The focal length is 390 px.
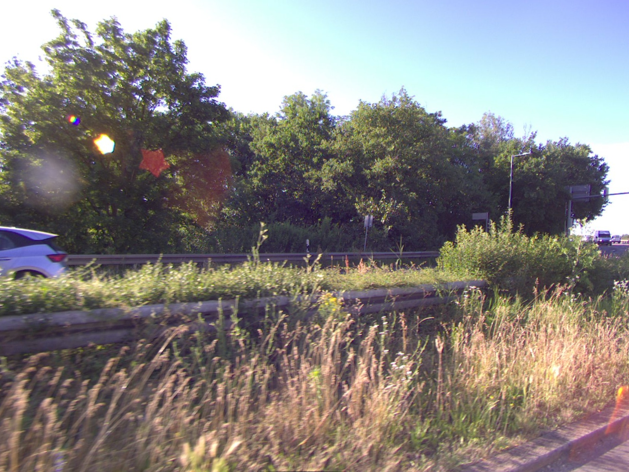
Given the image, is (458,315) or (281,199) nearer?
(458,315)

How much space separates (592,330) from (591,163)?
59.7m

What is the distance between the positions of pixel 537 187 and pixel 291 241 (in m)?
27.5

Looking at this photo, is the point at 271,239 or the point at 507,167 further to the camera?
the point at 507,167

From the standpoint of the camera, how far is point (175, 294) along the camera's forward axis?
3.58 metres

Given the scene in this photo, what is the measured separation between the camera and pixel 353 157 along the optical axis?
2649 centimetres

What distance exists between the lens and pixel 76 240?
25.9 feet

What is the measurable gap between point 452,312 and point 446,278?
736 millimetres

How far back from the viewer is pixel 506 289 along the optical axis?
6.15 meters

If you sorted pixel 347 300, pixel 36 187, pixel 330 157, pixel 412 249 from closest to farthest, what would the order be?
pixel 347 300, pixel 36 187, pixel 412 249, pixel 330 157

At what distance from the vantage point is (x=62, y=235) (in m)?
7.63

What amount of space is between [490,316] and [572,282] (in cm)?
335

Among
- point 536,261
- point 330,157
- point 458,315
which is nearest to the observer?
point 458,315

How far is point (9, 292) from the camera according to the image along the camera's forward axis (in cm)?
293

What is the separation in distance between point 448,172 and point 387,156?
4.09 metres

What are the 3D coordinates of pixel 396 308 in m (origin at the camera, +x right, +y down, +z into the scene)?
(1.09, 0.93, 5.15)

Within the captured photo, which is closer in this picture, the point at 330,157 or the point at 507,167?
the point at 330,157

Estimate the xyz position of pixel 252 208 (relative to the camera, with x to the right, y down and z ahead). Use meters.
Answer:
(-4.68, -1.96, 28.87)

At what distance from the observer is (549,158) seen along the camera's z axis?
37664 mm

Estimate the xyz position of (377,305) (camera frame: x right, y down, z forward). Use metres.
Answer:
(0.79, 0.83, 4.86)

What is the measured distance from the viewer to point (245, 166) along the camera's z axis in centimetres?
3685

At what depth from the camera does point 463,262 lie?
621 centimetres

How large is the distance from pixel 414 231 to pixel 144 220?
14.6 meters
